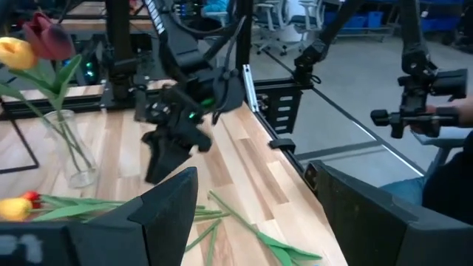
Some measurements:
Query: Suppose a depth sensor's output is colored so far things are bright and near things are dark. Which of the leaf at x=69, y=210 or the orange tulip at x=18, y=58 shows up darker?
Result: the orange tulip
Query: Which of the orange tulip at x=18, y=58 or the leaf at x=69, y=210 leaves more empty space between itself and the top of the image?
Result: the leaf
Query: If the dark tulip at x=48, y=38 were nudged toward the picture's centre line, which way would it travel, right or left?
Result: right
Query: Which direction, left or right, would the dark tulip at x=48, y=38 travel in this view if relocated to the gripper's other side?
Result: right
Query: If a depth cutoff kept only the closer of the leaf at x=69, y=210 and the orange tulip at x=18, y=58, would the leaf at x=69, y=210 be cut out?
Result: yes
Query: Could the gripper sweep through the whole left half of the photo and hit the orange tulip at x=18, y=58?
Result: yes
